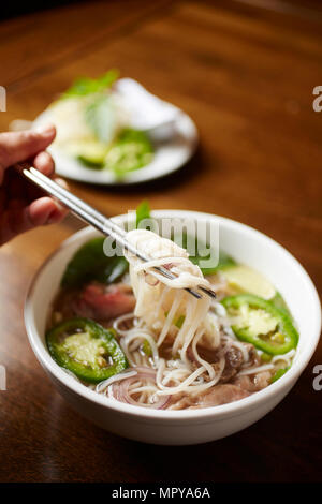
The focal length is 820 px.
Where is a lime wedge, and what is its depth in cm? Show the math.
Position in the image: (249, 281)
Opposite edges: (223, 270), (275, 293)
Span in pixels = sqrt((275 - 223)**2 + (293 - 270)**2) = 57 px
True span ~ 3.8 cm
Distance from the camera = focal length * true span / span in pixels = 820 * 3.8 / 57 = 54.7 cm
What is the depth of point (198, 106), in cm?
81.3
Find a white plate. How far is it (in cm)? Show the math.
Position in the image: (151, 171)
Opposite edges: (57, 166), (194, 147)
Span in pixels = sqrt((194 - 57)**2 + (166 - 147)**2) = 138 px
True span ~ 12.1 cm
Distance from the camera = focal length * true span / span in pixels = 820 * 12.1 / 138 = 71.9 cm
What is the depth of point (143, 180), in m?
0.692
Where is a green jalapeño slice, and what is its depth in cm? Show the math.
Position in the image: (86, 350)
Opposite edges: (48, 330), (125, 368)
Span in pixels = sqrt((125 - 48)**2 + (368 - 330)**2) = 86 px
True span ~ 5.2 cm
Distance from the camera = focal length * true span / span in pixels = 820 * 5.2 / 86 = 49.6 cm
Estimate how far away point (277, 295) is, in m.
0.544
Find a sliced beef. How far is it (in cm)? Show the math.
Position in the image: (104, 301)
Opposite edges: (73, 305), (134, 298)
Span in pixels = sqrt((134 - 73)**2 + (305 - 298)**2) = 61 px
True span ~ 4.0 cm
Distance from the camera = focal length * true span / span in pixels = 820 * 4.0 / 61 = 53.8 cm
